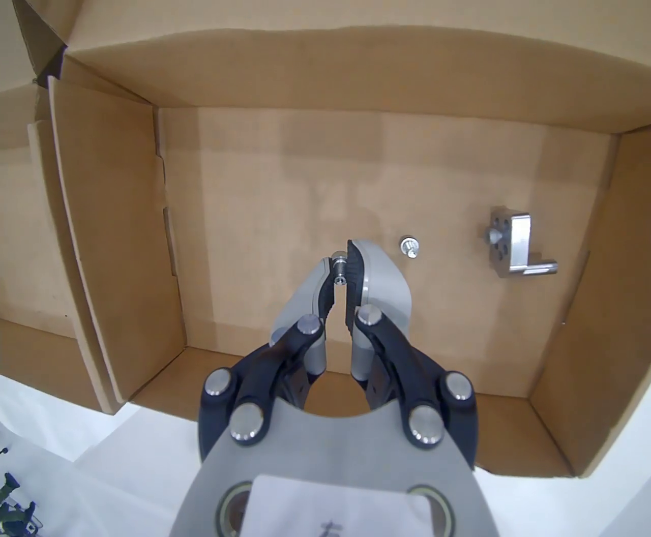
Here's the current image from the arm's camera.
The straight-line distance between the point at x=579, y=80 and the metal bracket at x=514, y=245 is 8 centimeters.
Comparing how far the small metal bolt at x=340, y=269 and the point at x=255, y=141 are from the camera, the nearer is the small metal bolt at x=340, y=269.
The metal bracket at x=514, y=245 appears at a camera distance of 14 centimeters.
